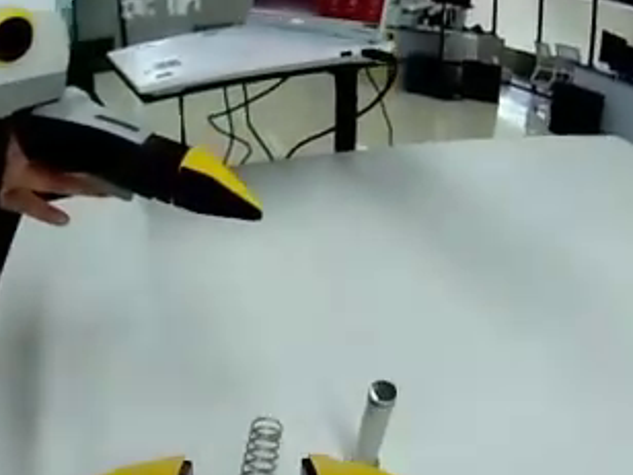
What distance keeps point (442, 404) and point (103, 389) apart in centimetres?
19.2

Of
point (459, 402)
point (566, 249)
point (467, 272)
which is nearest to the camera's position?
point (459, 402)

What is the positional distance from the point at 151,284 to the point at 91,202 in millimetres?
193

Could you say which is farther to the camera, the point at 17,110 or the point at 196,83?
the point at 196,83

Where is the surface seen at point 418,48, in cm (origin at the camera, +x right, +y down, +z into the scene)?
(125.8, -219.3, 469.7)

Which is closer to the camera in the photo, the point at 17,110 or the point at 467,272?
the point at 17,110

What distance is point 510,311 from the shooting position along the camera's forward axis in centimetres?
29.7

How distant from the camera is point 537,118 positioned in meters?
4.589

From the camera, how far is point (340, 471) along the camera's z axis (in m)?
0.092

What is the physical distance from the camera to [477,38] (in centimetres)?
480.2

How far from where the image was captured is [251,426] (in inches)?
7.83

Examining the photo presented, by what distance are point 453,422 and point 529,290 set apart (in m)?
0.155

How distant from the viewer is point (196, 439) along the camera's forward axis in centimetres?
19.5

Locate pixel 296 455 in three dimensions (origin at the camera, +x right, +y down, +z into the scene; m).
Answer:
(-0.006, 0.104, 0.192)

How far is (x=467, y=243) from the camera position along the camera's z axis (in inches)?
14.93

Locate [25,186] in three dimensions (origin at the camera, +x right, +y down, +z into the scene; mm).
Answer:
(-169, -34, 215)

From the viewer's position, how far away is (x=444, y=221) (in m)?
0.415

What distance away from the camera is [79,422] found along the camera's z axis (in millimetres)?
193

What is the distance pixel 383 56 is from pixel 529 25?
19.856 feet

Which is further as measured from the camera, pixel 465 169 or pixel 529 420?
pixel 465 169

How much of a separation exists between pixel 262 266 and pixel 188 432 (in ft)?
0.520

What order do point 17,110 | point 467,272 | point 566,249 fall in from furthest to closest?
point 566,249 > point 467,272 > point 17,110

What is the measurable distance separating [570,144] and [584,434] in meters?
0.688
